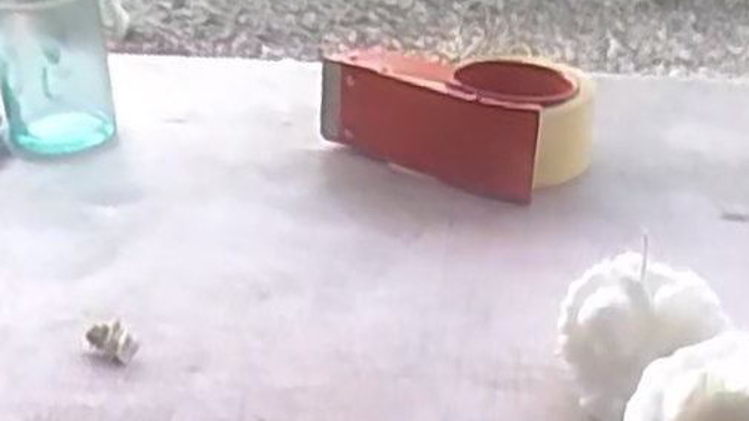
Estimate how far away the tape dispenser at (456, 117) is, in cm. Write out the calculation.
Edge pixels: (320, 119), (593, 134)
Physical size ≈ 17.4 cm
Apparent size = √((593 - 320)² + (134 - 119)²) = 273 px
Focal length ≈ 1080 px
Depth = focal length × physical size / apparent size = 1080 × 17.4 / 273 = 68.8 cm
